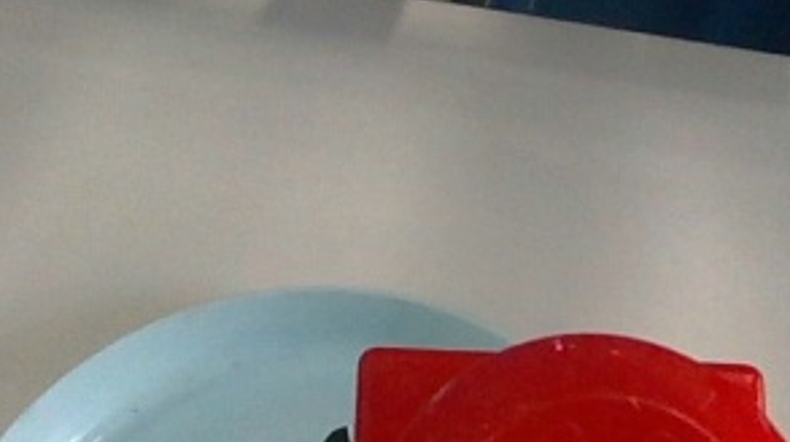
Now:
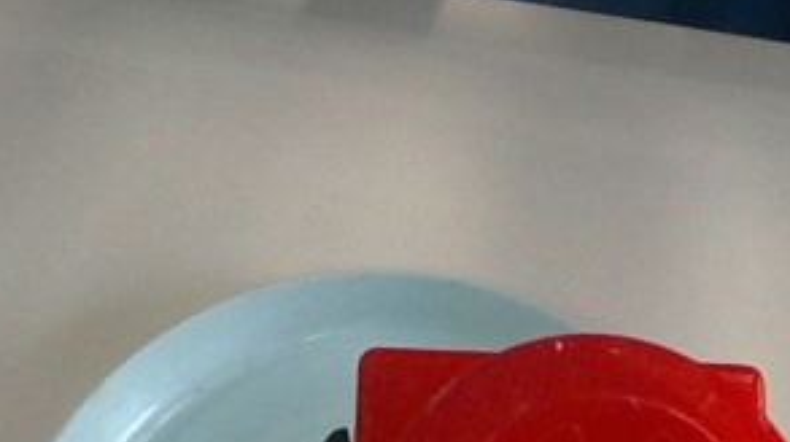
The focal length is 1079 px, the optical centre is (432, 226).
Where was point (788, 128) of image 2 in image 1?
[752, 139]
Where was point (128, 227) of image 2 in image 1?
[73, 240]
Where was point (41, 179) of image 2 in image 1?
out of view
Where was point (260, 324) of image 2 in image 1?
[200, 342]
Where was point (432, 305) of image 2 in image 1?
[378, 323]
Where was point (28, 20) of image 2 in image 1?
out of view
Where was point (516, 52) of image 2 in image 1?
[477, 61]
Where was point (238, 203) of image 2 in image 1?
[187, 216]
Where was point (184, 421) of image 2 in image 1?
out of view
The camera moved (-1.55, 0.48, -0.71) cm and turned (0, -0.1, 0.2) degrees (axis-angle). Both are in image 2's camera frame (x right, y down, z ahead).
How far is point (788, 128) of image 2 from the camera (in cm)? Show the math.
Same point in image 1: (752, 139)
Lens distortion: small
Without the rotation = (752, 139) rotated by (0, 0.1, -0.2) degrees = (754, 138)
Disparity in x = 754 − 788 = -34 px
Pixels from centre = 754 − 432 = 322 px
Depth = (focal length × move right − pixels from centre × move ahead) ÷ disparity = (1079 × (-1.55) − 322 × (-0.71)) ÷ (-34) = (-1672.45 − (-228.62)) ÷ (-34) = -1443.83 ÷ (-34) = 42.5 cm
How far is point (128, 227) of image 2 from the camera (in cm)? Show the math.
Same point in image 1: (73, 240)
Lens distortion: small
Without the rotation = (73, 240) rotated by (0, 0.1, -0.2) degrees = (75, 241)
Disparity in x = 75 − 128 = -53 px
Pixels from centre = 75 − 432 = -357 px
Depth = (focal length × move right − pixels from centre × move ahead) ÷ disparity = (1079 × (-1.55) − (-357) × (-0.71)) ÷ (-53) = (-1672.45 − 253.47) ÷ (-53) = -1925.92 ÷ (-53) = 36.3 cm
